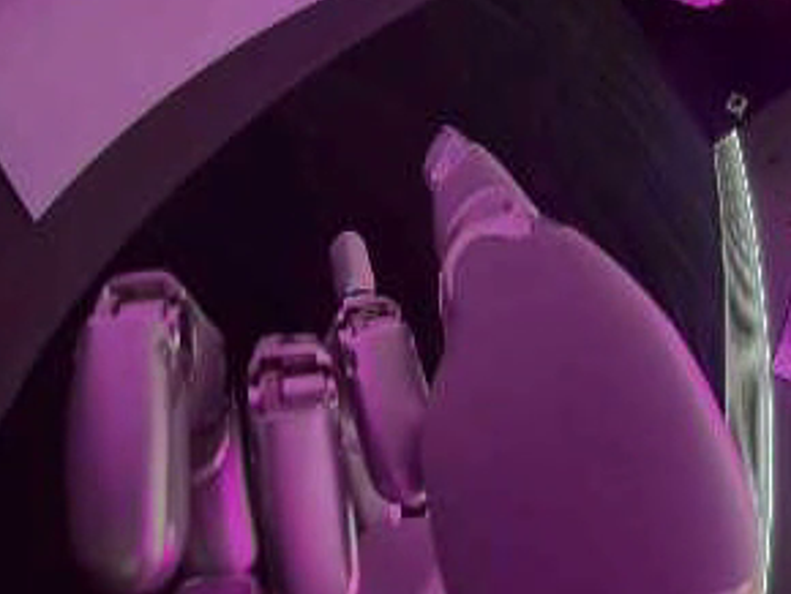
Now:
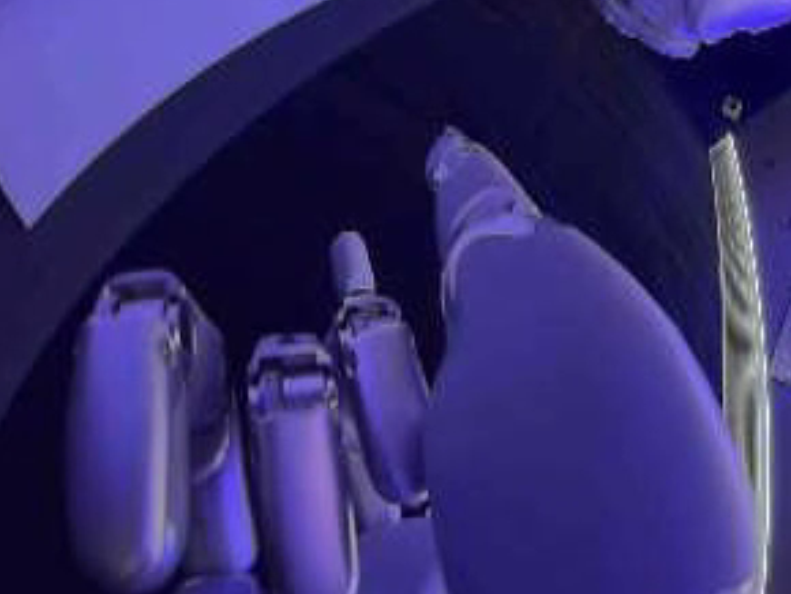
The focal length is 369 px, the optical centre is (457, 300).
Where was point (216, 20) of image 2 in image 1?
[220, 17]
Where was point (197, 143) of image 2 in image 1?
[201, 139]
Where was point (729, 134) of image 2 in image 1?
[734, 132]
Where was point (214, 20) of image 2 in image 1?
[217, 17]
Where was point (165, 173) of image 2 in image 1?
[168, 170]
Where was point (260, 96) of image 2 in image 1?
[263, 93]
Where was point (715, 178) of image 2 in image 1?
[719, 175]
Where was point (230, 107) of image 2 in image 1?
[233, 104]
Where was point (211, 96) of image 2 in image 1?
[214, 93]
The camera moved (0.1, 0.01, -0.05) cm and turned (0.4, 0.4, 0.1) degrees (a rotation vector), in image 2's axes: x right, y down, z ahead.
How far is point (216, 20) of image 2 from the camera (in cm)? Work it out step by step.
Match in image 1: (220, 17)
Lens distortion: too large to triangulate
Depth by eye ~ 18.1 cm
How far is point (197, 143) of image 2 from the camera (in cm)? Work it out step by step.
Match in image 1: (201, 139)
Lens distortion: too large to triangulate
Depth by eye ~ 26.0 cm
